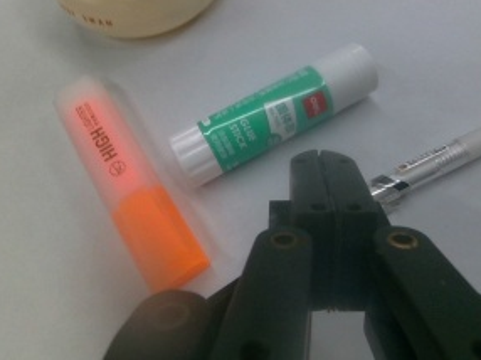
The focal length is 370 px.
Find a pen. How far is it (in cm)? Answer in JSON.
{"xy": [392, 185], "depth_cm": 15.2}
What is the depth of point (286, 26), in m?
0.21
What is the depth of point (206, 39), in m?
0.21
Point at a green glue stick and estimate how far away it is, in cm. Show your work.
Location: (308, 96)
Endpoints: (178, 164), (373, 62)
Apparent span = √((373 - 178)² + (164 - 62)²) = 220 px
Real span ≈ 9.5 cm
Distance from the camera = focal length × real span / apparent span = 370 × 9.5 / 220 = 16.0 cm
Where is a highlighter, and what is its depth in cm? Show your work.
Location: (155, 231)
Endpoints: (102, 199), (151, 170)
Apparent span = √((151 - 102)² + (199 - 170)²) = 57 px
Real span ≈ 2.3 cm
Distance from the camera = focal length × real span / apparent span = 370 × 2.3 / 57 = 14.9 cm
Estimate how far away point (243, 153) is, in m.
0.15
